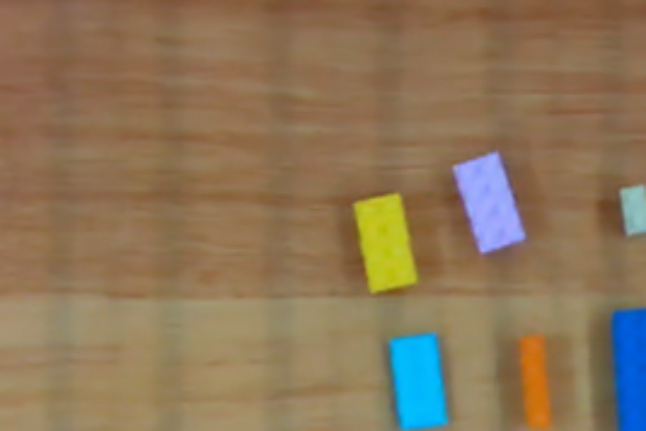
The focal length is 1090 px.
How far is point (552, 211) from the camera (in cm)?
38.8
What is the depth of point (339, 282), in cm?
39.2
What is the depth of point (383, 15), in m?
0.394
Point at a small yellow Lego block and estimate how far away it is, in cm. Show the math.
Pixel: (378, 211)
Opposite edges: (376, 199), (394, 289)
Size in pixels = √((394 - 376)² + (289 - 199)²) = 92 px
Physical size ≈ 3.2 cm
Depth = focal length × physical size / size in pixels = 1090 × 3.2 / 92 = 37.9 cm
